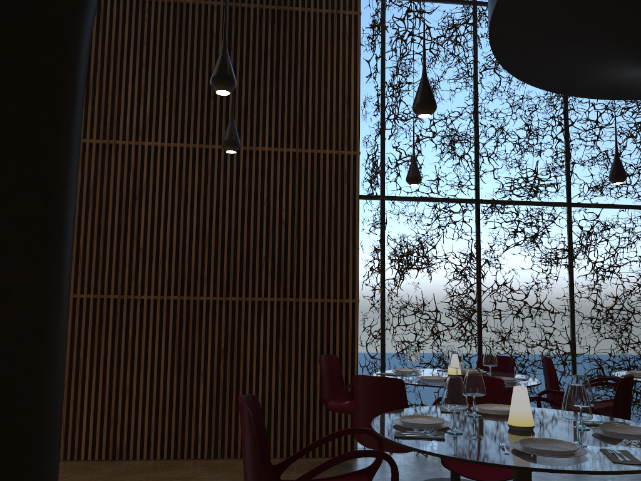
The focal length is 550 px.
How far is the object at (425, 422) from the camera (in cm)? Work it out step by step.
Edges: (400, 421), (445, 421)
True span ≈ 25.8 cm
Apparent span = 445 − 400 = 45 px
Depth = focal length × true span ÷ apparent span = 550 × 25.8 ÷ 45 = 315.3 cm
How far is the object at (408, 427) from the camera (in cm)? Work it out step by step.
Edges: (393, 424), (450, 427)
True span ≈ 32.2 cm
Apparent span = √((450 − 393)² + (427 − 424)²) = 57 px
Depth = focal length × true span ÷ apparent span = 550 × 32.2 ÷ 57 = 310.7 cm
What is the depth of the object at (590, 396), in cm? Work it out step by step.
Edges: (577, 374), (588, 429)
True span ≈ 32.0 cm
Apparent span = √((588 − 577)² + (429 − 374)²) = 56 px
Depth = focal length × true span ÷ apparent span = 550 × 32.0 ÷ 56 = 314.3 cm
